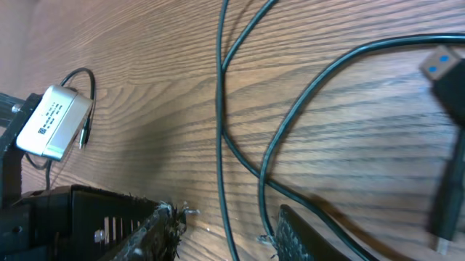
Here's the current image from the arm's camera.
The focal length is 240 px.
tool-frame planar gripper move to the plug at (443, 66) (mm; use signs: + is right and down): (103, -52)
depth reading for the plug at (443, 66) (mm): 113
